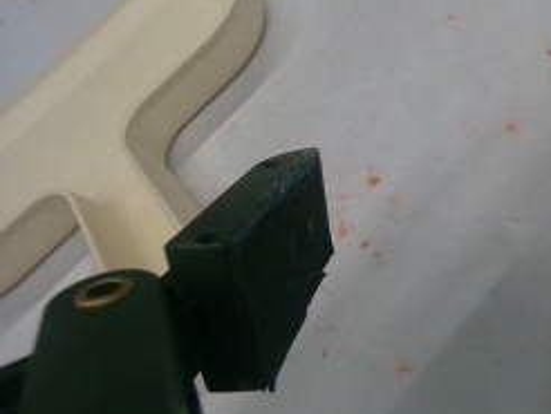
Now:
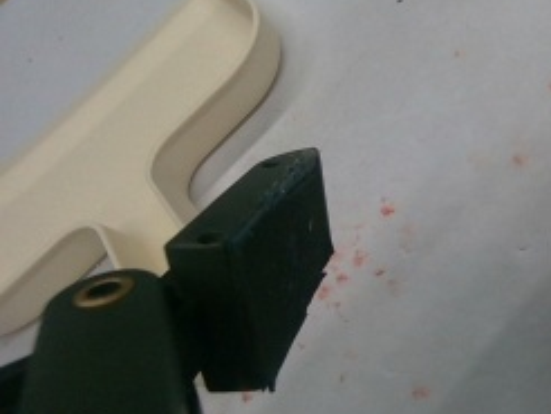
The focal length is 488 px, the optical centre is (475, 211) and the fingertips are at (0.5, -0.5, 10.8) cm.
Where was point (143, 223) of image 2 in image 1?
[118, 192]
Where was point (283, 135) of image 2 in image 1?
[266, 101]
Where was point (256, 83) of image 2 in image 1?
[237, 48]
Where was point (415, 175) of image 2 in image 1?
[404, 143]
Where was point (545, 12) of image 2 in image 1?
out of view
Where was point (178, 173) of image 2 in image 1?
[154, 141]
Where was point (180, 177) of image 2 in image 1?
[157, 145]
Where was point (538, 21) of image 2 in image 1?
out of view
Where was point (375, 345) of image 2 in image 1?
[359, 320]
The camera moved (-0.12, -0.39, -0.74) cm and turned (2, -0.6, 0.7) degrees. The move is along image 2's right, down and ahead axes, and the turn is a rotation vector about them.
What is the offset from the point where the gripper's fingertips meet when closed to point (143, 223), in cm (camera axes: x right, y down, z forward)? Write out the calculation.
Same point in image 1: (118, 192)
Lens distortion: small
Without the rotation = (118, 192) rotated by (-2, 0.6, -0.7) degrees = (126, 213)
Disparity in x = 126 − 143 = -17 px
Pixels from centre = 126 − 475 = -349 px
Depth = (focal length × move right − pixels from centre × move ahead) / disparity = (488 × (-0.12) − (-349) × (-0.74)) / (-17) = (-58.56 − 258.26) / (-17) = -316.82 / (-17) = 18.6 cm
Right of the camera ≈ -12.8 cm
Down from the camera ≈ 0.5 cm
Offset = (right, down, depth) − fingertips = (-12.8, 0.5, 18.6) − (0.5, -0.5, 10.8) = (-13.3, 1.0, 7.8) cm
Would the fingertips close on that exact spot? no
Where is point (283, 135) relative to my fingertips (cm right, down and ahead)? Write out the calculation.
Same point in image 1: (266, 101)
Lens distortion: small
Without the rotation = (266, 101) rotated by (-2, 0.6, -0.7) degrees = (272, 122)
Disparity in y = 122 − 135 = -13 px
Pixels from centre = 122 − 211 = -89 px
Depth = (focal length × move down − pixels from centre × move ahead) / disparity = (488 × (-0.39) − (-89) × (-0.74)) / (-13) = (-190.32 − 65.86) / (-13) = -256.18 / (-13) = 19.7 cm
Right of the camera = (x − centre x) × depth / focal length = (283 − 475) × 19.7 / 488 = -7.8 cm
Down from the camera = (y − centre y) × depth / focal length = (135 − 211) × 19.7 / 488 = -3.1 cm
Offset = (right, down, depth) − fingertips = (-7.8, -3.1, 19.7) − (0.5, -0.5, 10.8) = (-8.3, -2.6, 8.9) cm
Would the fingertips close on that exact spot? no
